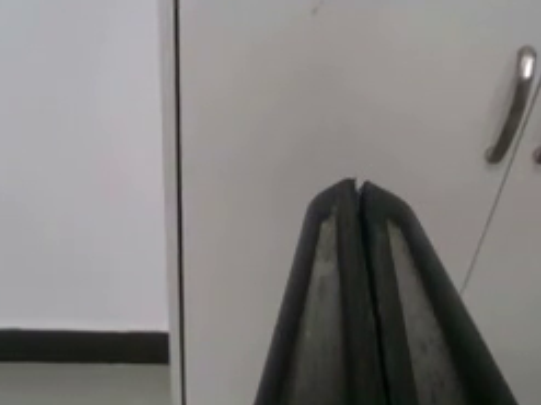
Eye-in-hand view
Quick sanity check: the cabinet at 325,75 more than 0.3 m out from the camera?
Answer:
yes
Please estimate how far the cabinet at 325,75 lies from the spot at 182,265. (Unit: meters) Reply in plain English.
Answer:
Roughly 0.179 m in a straight line.
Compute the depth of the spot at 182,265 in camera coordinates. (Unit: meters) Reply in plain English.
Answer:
0.520 m or so.
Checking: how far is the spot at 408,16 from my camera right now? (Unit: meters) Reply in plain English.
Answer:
The spot at 408,16 sits about 0.409 m away.
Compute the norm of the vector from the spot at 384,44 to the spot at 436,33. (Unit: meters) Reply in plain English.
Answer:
Just about 0.031 m.
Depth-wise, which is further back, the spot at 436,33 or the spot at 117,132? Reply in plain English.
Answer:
The spot at 117,132, I'd say.
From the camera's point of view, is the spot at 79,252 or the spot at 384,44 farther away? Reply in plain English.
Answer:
The spot at 79,252 sits farther back.
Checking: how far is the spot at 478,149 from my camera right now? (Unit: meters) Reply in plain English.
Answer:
Roughly 0.475 m from the viewpoint.
